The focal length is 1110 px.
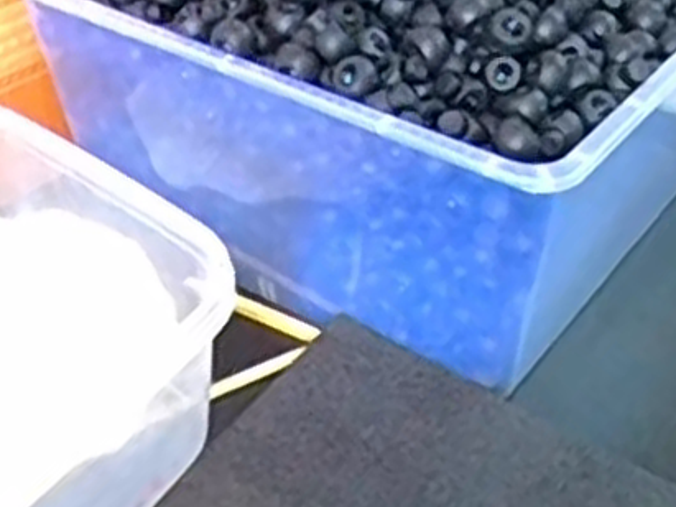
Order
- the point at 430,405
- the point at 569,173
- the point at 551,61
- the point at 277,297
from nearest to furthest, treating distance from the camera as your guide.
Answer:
the point at 569,173, the point at 551,61, the point at 430,405, the point at 277,297

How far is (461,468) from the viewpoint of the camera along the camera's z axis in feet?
1.47

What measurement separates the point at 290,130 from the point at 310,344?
11.2 cm

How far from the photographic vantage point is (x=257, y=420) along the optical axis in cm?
47.0

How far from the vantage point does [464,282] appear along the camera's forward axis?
17.57 inches

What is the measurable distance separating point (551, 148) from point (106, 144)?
243 millimetres

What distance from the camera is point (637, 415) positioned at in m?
0.48

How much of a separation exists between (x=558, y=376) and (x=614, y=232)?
9.1 cm

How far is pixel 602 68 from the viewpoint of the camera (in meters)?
0.43

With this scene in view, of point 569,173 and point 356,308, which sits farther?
point 356,308

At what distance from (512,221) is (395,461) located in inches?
4.42

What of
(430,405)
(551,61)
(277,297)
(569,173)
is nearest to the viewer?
(569,173)

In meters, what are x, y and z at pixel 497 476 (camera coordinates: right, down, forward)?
(0.064, 0.088, 0.445)

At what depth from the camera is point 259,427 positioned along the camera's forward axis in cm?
46.8

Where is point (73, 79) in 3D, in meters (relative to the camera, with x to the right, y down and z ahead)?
(-0.127, -0.083, 0.533)

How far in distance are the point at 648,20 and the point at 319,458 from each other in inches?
9.09

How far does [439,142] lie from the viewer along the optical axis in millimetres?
396

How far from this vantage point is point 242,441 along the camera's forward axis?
1.515ft

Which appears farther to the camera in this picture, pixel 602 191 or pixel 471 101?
pixel 602 191

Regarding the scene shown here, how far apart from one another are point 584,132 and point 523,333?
0.10 meters

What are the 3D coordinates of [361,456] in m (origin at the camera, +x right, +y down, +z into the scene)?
(0.009, 0.082, 0.455)

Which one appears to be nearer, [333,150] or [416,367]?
[333,150]

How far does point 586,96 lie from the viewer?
1.397 feet
